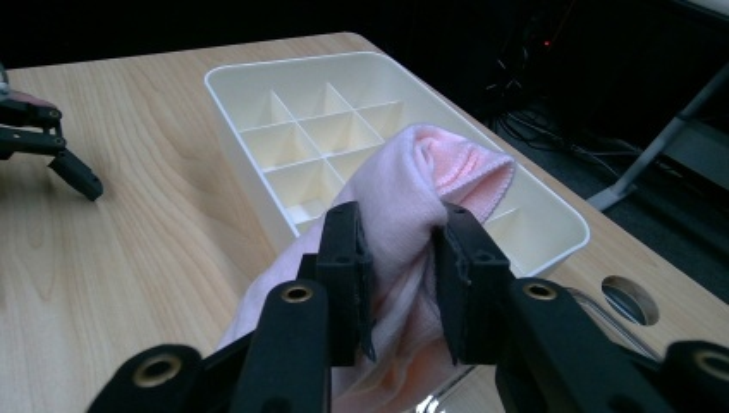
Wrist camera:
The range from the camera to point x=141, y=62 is 46.3 cm.
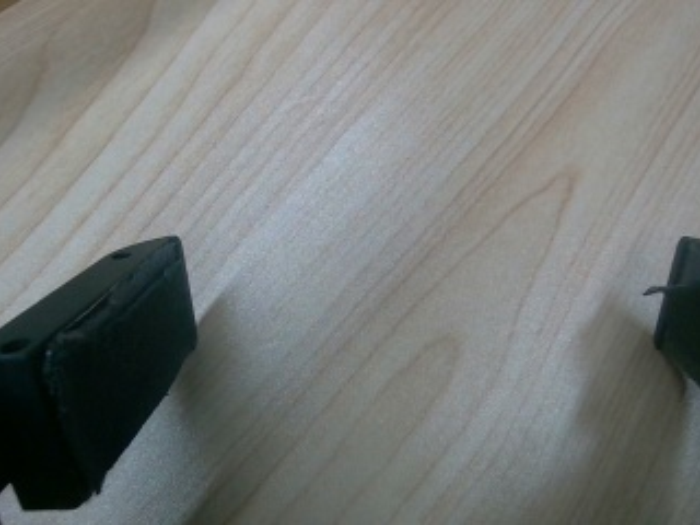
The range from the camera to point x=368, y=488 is 8.5 cm.
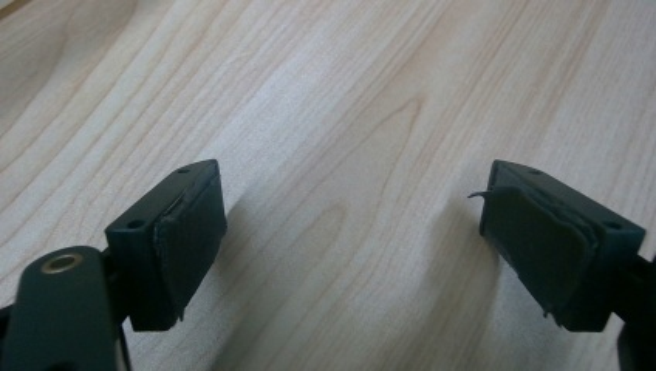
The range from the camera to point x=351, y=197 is 10.5 cm.
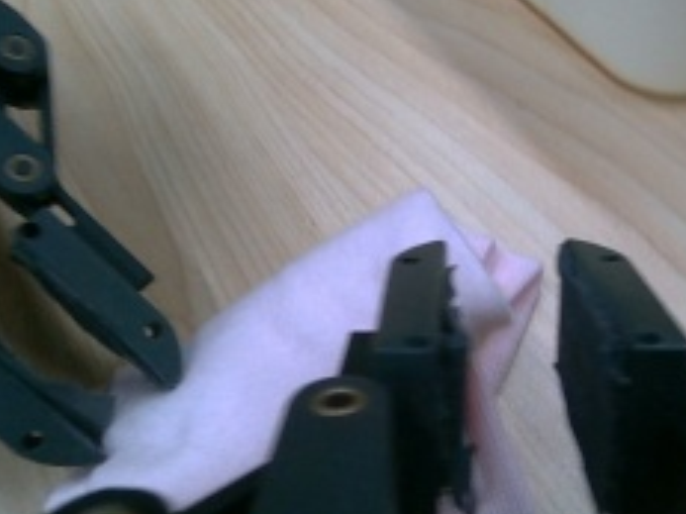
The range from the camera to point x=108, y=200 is 18.7 cm.
